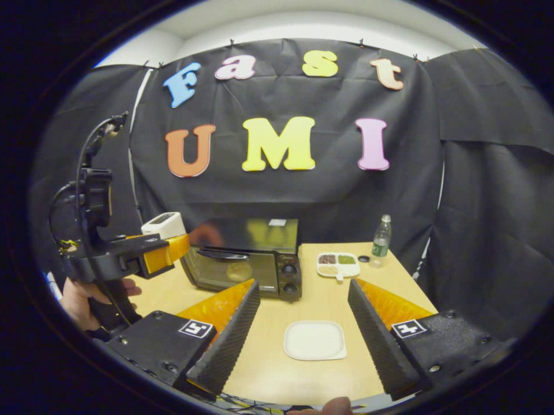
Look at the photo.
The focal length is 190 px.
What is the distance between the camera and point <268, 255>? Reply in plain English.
Point <268, 255> sits about 43.3 centimeters away.
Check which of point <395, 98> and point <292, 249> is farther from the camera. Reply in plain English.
Point <395, 98> is farther.
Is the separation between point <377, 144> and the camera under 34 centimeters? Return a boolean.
False
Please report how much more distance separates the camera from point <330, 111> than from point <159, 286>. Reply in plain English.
The gap is 23.9 centimeters.
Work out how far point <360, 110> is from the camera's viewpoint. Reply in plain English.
I'd say 74.3 centimeters.
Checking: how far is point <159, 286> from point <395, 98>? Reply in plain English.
Straight line: 148.2 centimeters.
